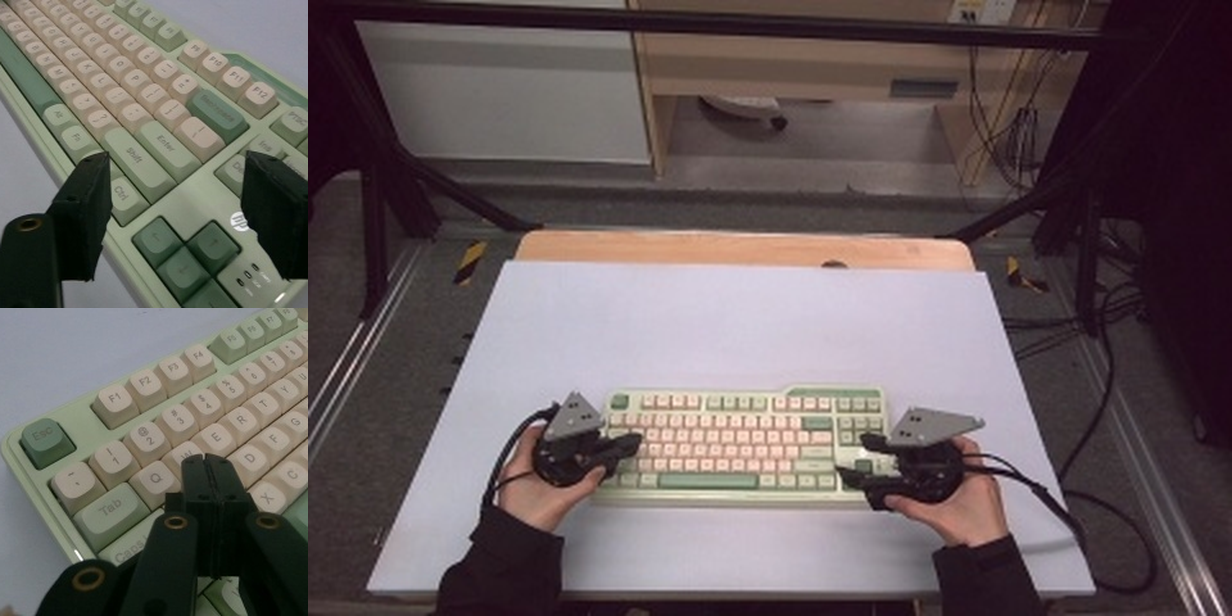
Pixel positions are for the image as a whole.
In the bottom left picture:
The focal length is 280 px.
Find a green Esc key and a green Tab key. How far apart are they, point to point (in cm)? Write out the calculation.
Green Esc key: at (47, 439), depth ≈ 12.2 cm
Green Tab key: at (109, 507), depth ≈ 11.4 cm
Difference in the image plane ≈ 4.1 cm
Depth difference = 12.2 - 11.4 = 0.8 cm
Distance = sqrt(difference in the image plane^2 + depth difference^2) = sqrt(4.1^2 + 0.8^2) = 4.2 cm
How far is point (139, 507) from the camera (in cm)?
11.7
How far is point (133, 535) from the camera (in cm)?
11.1
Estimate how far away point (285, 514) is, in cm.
12.5
